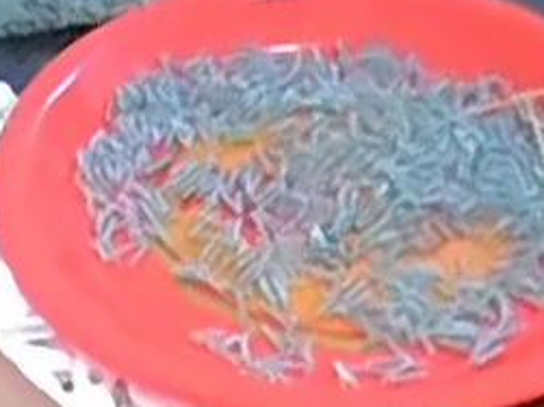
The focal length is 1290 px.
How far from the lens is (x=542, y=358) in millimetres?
406

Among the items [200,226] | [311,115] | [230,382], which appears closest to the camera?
[230,382]

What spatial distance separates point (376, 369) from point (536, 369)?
0.158 ft

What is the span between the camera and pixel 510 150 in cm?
47.9

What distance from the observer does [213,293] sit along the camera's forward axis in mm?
428

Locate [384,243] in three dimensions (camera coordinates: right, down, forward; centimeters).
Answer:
(3.8, 1.4, 44.5)

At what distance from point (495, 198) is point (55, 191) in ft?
0.509

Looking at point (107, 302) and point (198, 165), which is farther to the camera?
point (198, 165)

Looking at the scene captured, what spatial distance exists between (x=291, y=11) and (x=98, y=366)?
0.200 meters

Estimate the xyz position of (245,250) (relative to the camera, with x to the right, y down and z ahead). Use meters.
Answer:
(-0.009, 0.016, 0.442)

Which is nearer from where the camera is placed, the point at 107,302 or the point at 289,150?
the point at 107,302

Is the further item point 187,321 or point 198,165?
point 198,165

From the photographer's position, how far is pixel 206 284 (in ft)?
1.415

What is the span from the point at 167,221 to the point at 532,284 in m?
0.125

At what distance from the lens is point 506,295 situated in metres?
0.431

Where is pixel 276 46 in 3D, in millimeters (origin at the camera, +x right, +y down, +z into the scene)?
(1, -62, 519)

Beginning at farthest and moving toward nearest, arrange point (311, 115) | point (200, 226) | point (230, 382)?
point (311, 115), point (200, 226), point (230, 382)

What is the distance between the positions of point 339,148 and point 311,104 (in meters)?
0.030

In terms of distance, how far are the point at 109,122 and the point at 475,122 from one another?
13.7cm

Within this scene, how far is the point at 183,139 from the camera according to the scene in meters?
0.489

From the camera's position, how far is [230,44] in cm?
52.7

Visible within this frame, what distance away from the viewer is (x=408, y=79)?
0.515 meters

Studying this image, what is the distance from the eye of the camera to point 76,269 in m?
0.433
